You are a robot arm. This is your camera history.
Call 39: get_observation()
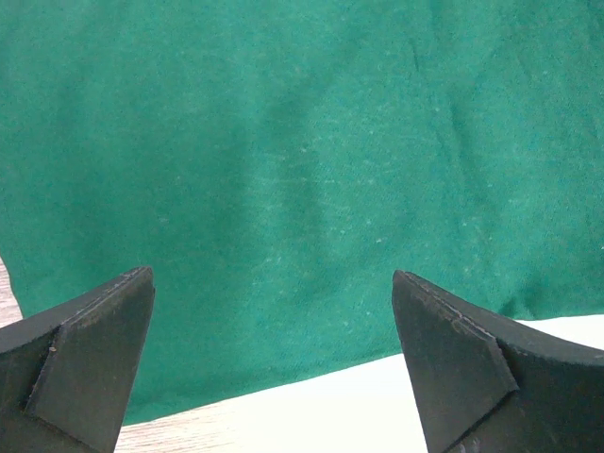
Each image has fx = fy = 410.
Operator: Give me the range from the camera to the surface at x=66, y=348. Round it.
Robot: Around 0.09 m.
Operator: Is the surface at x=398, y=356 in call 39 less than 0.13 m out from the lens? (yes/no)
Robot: No.
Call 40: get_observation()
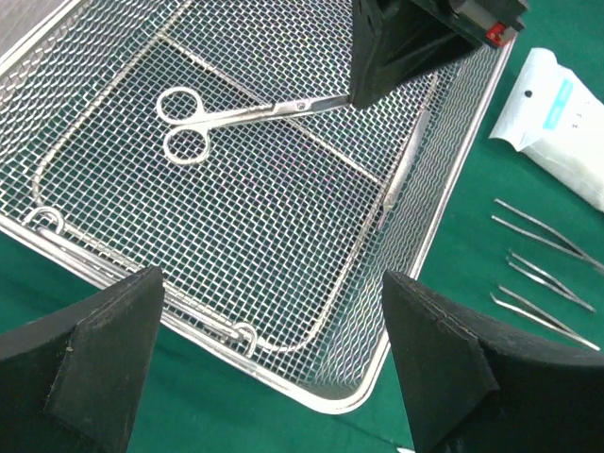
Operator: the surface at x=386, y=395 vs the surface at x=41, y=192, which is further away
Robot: The surface at x=386, y=395.
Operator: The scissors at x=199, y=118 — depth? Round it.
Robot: Around 0.29 m.
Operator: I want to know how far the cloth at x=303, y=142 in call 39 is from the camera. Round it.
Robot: Around 0.26 m.
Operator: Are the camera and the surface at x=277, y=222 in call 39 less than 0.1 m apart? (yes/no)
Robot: No.
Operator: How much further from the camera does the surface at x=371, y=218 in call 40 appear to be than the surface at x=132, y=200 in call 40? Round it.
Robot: Around 0.06 m.
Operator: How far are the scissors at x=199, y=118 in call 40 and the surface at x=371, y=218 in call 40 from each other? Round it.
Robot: Around 0.15 m.
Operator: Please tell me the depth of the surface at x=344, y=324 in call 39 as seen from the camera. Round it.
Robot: Around 0.27 m.
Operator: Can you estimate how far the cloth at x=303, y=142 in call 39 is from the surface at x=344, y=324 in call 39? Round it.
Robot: Around 0.12 m.
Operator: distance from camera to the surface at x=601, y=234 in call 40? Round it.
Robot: Around 0.40 m.
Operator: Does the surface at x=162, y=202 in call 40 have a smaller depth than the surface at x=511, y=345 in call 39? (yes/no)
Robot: No.
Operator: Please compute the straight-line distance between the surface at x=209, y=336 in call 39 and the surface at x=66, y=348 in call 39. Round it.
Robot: Around 0.19 m.
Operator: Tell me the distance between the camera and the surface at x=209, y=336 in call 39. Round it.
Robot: Around 0.27 m.
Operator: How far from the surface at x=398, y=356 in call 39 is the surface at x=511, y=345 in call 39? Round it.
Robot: Around 0.21 m.
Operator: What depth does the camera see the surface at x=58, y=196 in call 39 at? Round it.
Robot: Around 0.25 m.
